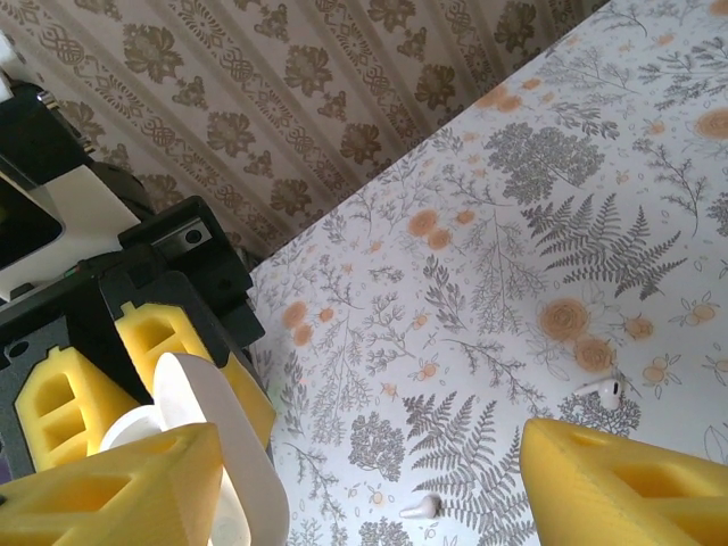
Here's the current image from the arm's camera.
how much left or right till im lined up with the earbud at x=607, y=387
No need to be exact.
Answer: 7 in to the right
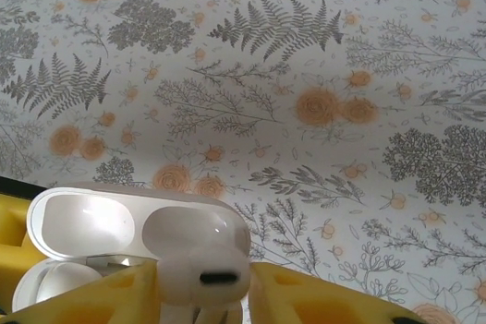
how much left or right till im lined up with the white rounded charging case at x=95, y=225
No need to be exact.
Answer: 1 in to the left
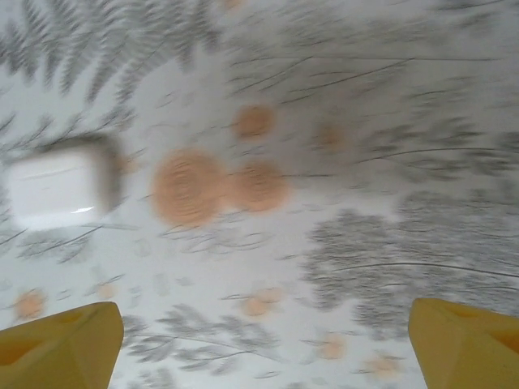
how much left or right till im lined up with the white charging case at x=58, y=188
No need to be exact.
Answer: 5 in to the left
